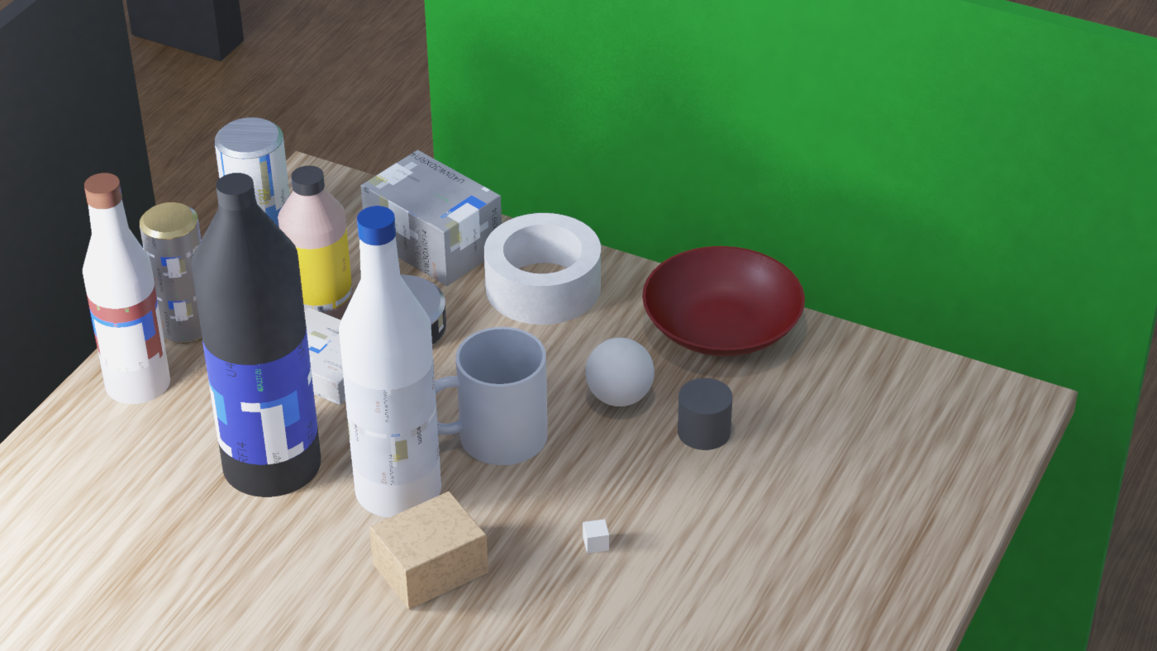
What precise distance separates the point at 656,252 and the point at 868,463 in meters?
0.679

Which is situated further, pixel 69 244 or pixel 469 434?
pixel 69 244

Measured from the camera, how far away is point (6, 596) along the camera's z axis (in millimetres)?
1882

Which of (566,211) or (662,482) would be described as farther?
(566,211)

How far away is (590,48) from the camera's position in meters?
2.482

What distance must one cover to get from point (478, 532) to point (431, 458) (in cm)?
9.3

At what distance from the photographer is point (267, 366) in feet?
6.146

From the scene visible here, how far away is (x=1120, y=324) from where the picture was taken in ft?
7.784

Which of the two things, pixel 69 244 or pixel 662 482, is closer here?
pixel 662 482

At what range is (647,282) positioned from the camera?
84.01 inches

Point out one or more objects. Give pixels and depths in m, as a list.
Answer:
- bottle (122, 300): 1.983 m

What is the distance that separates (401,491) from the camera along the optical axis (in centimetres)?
193.0

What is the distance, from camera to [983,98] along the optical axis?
2282 mm

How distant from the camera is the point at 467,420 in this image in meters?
1.983

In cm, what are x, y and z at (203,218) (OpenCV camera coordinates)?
(-59.3, -16.9, 355.2)

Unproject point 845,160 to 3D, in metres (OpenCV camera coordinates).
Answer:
(0.287, -0.177, 2.411)

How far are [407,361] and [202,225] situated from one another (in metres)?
1.768

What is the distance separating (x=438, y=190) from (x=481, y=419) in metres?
0.317
